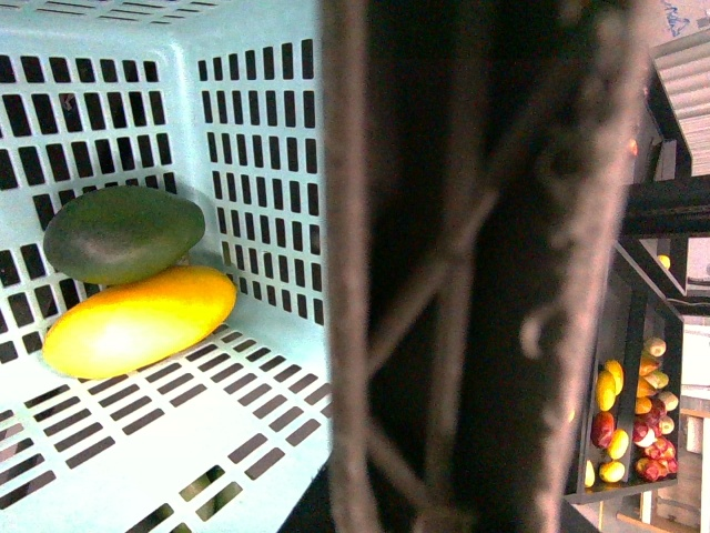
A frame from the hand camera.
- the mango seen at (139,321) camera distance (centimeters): 24.2
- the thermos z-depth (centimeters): not in this picture
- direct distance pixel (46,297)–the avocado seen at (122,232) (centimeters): 7.0
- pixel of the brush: brush not found
